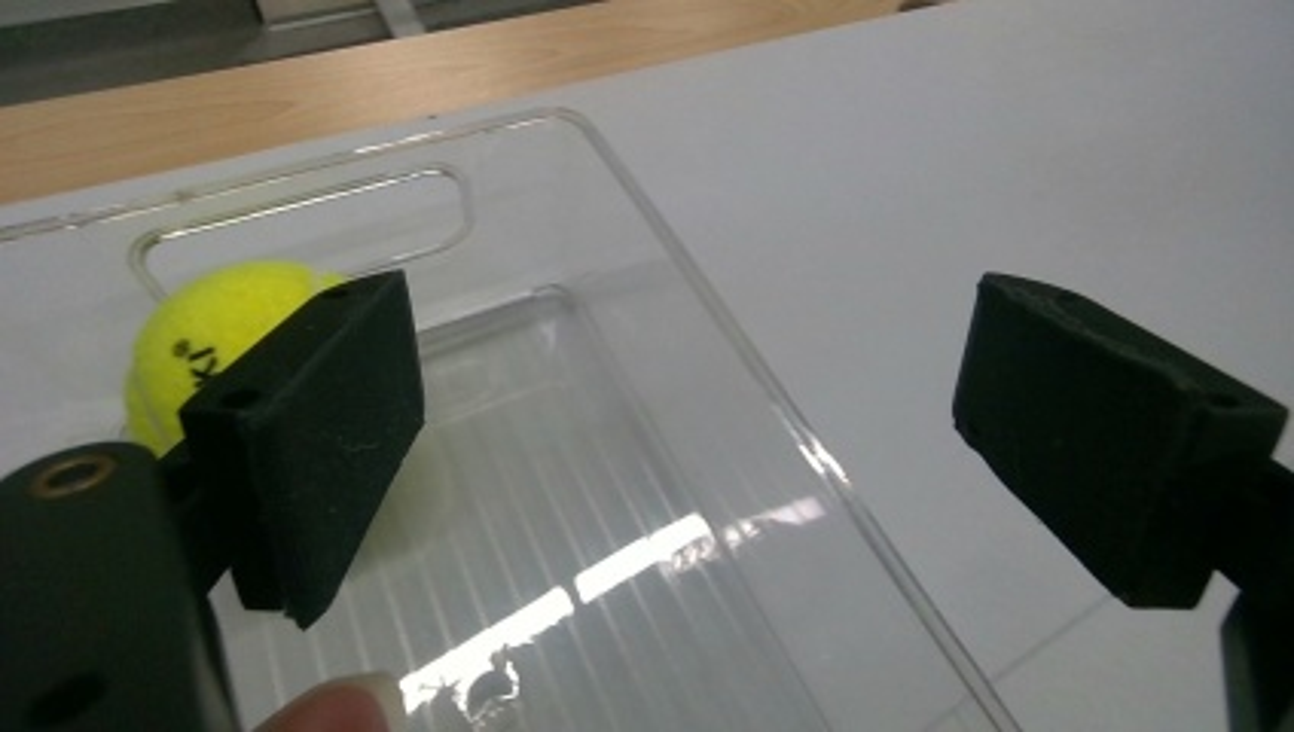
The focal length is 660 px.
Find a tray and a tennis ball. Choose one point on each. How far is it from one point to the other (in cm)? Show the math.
Tray: at (630, 571), depth ≈ 19.1 cm
Tennis ball: at (227, 309), depth ≈ 14.9 cm
Difference in the image plane ≈ 11.6 cm
Depth difference = 19.1 - 14.9 = 4.2 cm
Total distance = √(difference in the image plane² + depth difference²) = √(11.6² + 4.2²) = 12.3 cm
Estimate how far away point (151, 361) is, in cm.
14.7
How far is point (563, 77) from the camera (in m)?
0.360
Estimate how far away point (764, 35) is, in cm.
41.2
